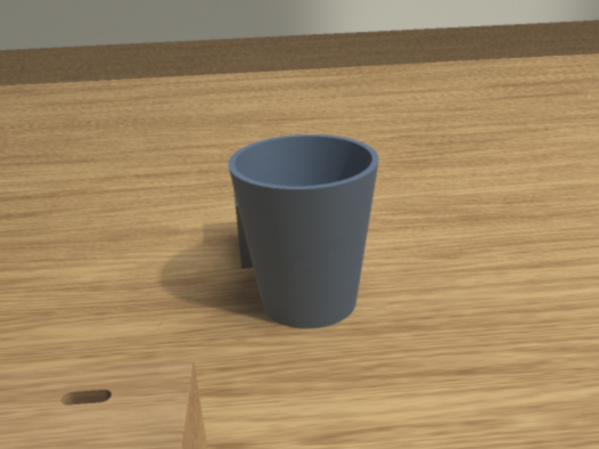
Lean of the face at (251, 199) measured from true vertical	8 degrees
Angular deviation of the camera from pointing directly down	64 degrees
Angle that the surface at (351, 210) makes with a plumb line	8 degrees
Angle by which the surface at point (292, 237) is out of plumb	8 degrees
